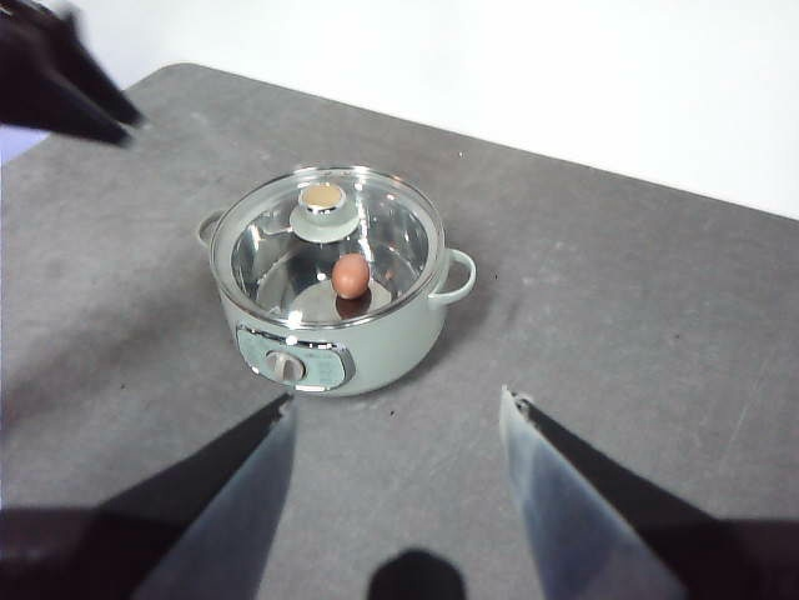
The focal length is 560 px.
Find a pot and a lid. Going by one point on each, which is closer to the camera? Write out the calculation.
Pot: pixel (317, 343), depth ~ 51.3 cm
Lid: pixel (279, 244), depth ~ 64.1 cm
Comparison: 51.3 < 64.1
Answer: pot
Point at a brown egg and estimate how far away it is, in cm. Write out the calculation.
Position in the image: (351, 269)
Edge pixels: (350, 254), (350, 299)
Span in pixels = 299 - 254 = 45 px
Actual span ~ 5.0 cm
Distance = focal length * actual span / span in pixels = 560 * 5.0 / 45 = 62.2 cm
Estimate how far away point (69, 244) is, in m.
0.76
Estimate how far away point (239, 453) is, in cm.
9.4
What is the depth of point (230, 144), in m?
0.91
